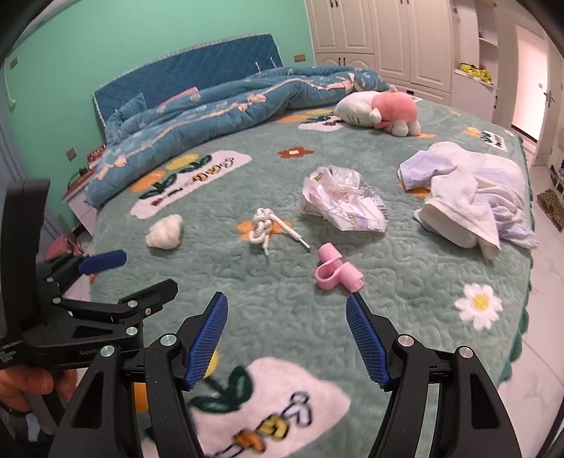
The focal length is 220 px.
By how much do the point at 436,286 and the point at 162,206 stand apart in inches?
21.03

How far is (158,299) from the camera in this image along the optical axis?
136 mm

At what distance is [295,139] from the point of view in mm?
616

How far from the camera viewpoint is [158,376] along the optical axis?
53mm

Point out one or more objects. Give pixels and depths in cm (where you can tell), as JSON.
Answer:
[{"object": "rumpled blue quilt", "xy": [220, 104], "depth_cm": 85.8}, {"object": "knotted white cord", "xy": [265, 227]}, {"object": "white fluffy wad", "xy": [165, 230], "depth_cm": 34.0}, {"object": "crumpled clear plastic bag", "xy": [343, 203]}]

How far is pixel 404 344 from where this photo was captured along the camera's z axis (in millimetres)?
69

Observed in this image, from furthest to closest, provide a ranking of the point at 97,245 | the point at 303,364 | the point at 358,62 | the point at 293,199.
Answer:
the point at 358,62
the point at 97,245
the point at 293,199
the point at 303,364

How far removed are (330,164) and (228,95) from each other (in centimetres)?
83.6

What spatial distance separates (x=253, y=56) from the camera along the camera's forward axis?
1.677 meters

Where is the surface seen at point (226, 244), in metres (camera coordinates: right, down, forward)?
(-0.086, 0.023, 0.338)

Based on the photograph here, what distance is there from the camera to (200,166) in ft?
1.893

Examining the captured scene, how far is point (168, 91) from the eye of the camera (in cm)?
142.4

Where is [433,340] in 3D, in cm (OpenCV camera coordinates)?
(15.7, 11.3, 17.1)

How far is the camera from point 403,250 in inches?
10.36

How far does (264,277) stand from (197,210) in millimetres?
222

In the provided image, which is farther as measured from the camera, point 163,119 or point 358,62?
point 358,62

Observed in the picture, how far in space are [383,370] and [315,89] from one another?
1013 millimetres

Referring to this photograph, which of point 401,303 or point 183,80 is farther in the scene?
point 183,80
